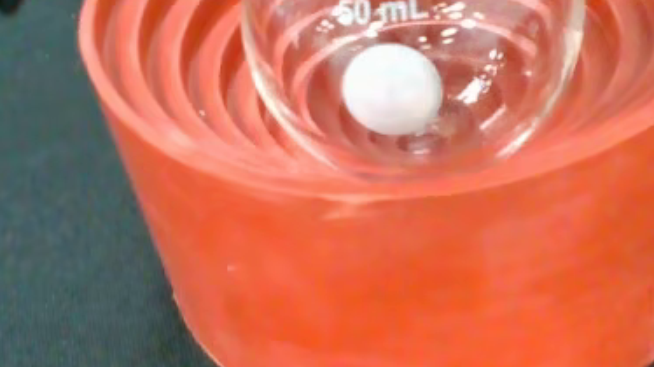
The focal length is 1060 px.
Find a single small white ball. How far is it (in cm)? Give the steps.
Pixel: (394, 91)
Opposite edges: (341, 90), (441, 90)
Size in pixels = 441 - 341 = 100 px
Real size ≈ 1.3 cm
Depth = focal length × real size / size in pixels = 1060 × 1.3 / 100 = 13.8 cm
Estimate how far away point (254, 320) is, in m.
0.147
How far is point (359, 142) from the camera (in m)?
0.147
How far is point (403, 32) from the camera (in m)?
0.144
